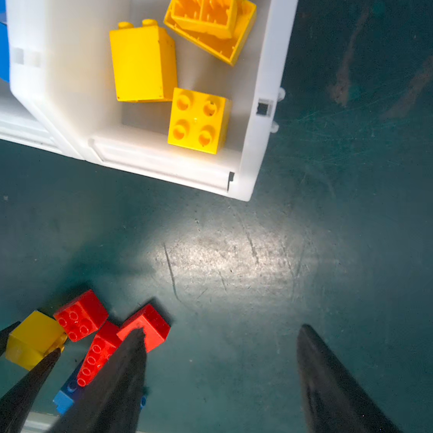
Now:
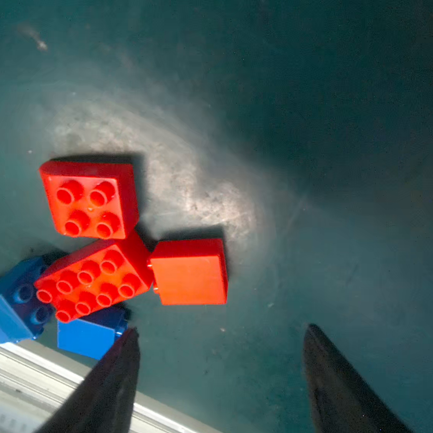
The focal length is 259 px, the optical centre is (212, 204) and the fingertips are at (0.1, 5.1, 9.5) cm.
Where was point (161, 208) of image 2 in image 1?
[116, 303]
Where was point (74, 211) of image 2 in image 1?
[70, 327]
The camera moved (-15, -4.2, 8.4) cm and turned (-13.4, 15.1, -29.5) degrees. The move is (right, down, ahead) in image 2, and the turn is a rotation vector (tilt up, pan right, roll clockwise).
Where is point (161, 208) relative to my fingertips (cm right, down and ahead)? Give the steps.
Match in image 1: (116, 303)
Lens distortion: small
Corrected for the turn = (116, 303) rotated by (13.4, -15.1, 29.5) degrees = (9, 166)
Parallax in x = 9 - 161 = -152 px
Pixels from centre = 9 - 212 = -203 px
Depth = (focal length * move right - pixels from centre * move ahead) / parallax = (259 * (-15) - (-203) * 8.4) / (-152) = (-3885 - (-1705.2)) / (-152) = -2179.8 / (-152) = 14.3 cm
Right of the camera = (x - centre x) * depth / focal length = (161 - 212) * 14.3 / 259 = -2.8 cm
Down from the camera = (y - centre y) * depth / focal length = (208 - 204) * 14.3 / 259 = 0.2 cm
Offset = (right, down, depth) - fingertips = (-2.8, 0.2, 14.3) - (0.1, 5.1, 9.5) = (-2.9, -4.9, 4.8) cm
Between the fingers? no
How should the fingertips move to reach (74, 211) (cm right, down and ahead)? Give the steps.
Match in image 1: (70, 327)
Lens distortion: small
Corrected for the turn = (70, 327) rotated by (13.4, -15.1, 29.5) degrees = (-61, 164)
Parallax in x = -61 - 74 = -135 px
Pixels from centre = -61 - 212 = -273 px
Depth = (focal length * move right - pixels from centre * move ahead) / parallax = (259 * (-15) - (-273) * 8.4) / (-135) = (-3885 - (-2293.2)) / (-135) = -1591.8 / (-135) = 11.8 cm
Right of the camera = (x - centre x) * depth / focal length = (74 - 212) * 11.8 / 259 = -6.3 cm
Down from the camera = (y - centre y) * depth / focal length = (211 - 204) * 11.8 / 259 = 0.3 cm
Offset = (right, down, depth) - fingertips = (-6.3, 0.3, 11.8) - (0.1, 5.1, 9.5) = (-6.4, -4.8, 2.3) cm
Between the fingers? no
